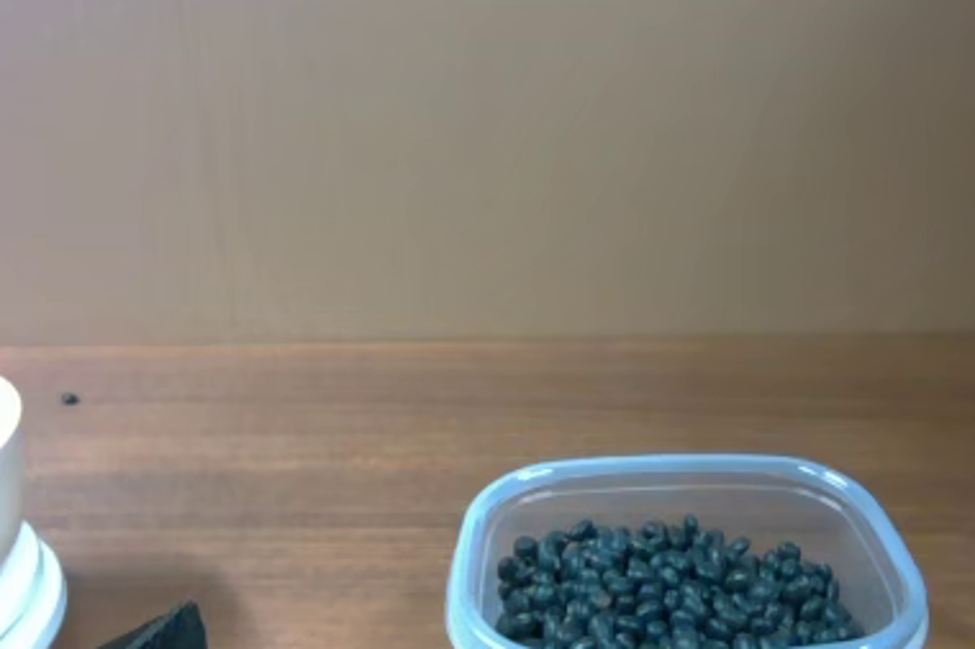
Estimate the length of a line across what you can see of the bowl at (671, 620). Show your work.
True span ≈ 15.5 cm
Edge pixels: (447, 626), (927, 614)
Apparent span = √((927 - 447)² + (626 - 614)²) = 480 px
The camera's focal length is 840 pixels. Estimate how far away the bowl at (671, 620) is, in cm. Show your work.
Depth = focal length × true span / apparent span = 840 × 15.5 / 480 = 27.1 cm
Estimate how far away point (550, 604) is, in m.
0.303
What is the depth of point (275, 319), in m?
0.624
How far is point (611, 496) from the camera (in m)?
0.344
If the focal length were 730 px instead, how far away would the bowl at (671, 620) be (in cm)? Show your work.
Depth = focal length × true span / apparent span = 730 × 15.5 / 480 = 23.6 cm
